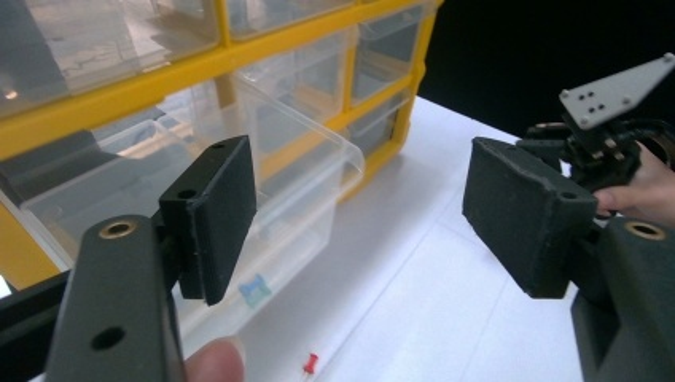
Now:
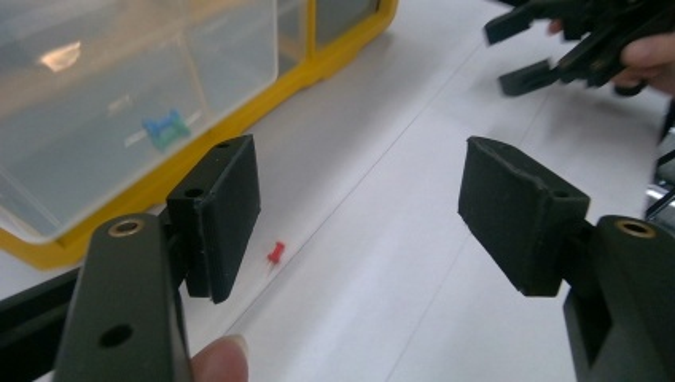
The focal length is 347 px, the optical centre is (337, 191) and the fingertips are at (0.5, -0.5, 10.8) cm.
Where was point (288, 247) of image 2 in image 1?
[320, 358]
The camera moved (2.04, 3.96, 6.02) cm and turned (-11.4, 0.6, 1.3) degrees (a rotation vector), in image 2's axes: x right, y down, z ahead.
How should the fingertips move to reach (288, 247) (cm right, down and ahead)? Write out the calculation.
Same point in image 1: (320, 358)
Lens distortion: small
Corrected for the turn = (320, 358) rotated by (11.4, -0.6, -1.3) degrees = (320, 280)
Parallax in y = 280 − 247 = 33 px
Pixels from centre = 280 − 191 = 89 px
Depth = (focal length × move down − pixels from centre × move ahead) ÷ parallax = (347 × 3.96 − 89 × 6.02) ÷ 33 = (1374.12 − 535.78) ÷ 33 = 838.34 ÷ 33 = 25.4 cm
Right of the camera = (x − centre x) × depth ÷ focal length = (288 − 337) × 25.4 ÷ 347 = -3.6 cm
Down from the camera = (y − centre y) × depth ÷ focal length = (247 − 191) × 25.4 ÷ 347 = 4.1 cm
From the fingertips = (right, down, depth) − fingertips = (-3.6, 4.1, 25.4) − (0.5, -0.5, 10.8) = (-4.1, 4.6, 14.6) cm
Would the fingertips close on that exact spot? no
